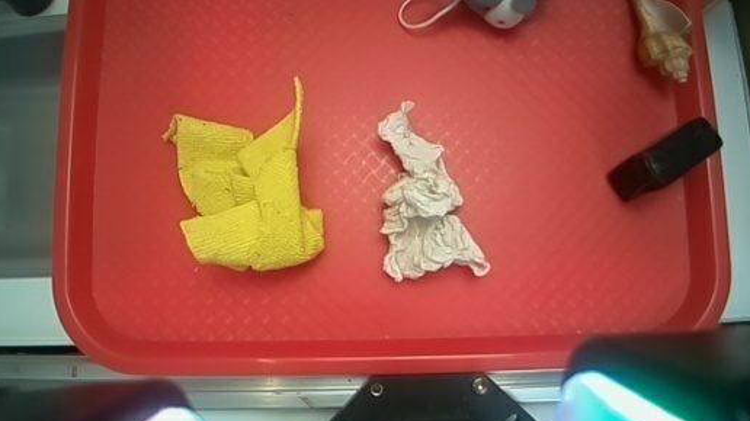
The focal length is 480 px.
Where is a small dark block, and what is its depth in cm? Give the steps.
Position in the image: (666, 158)
Edge pixels: (654, 143), (677, 180)
Span in the image = sqrt((677 - 654)**2 + (180 - 143)**2) = 44 px
Real span ~ 2.4 cm
Distance from the camera = focal length * real span / span in the image = 480 * 2.4 / 44 = 26.2 cm
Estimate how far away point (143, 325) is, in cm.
28.6
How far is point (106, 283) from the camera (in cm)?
28.8
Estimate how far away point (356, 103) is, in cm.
30.1
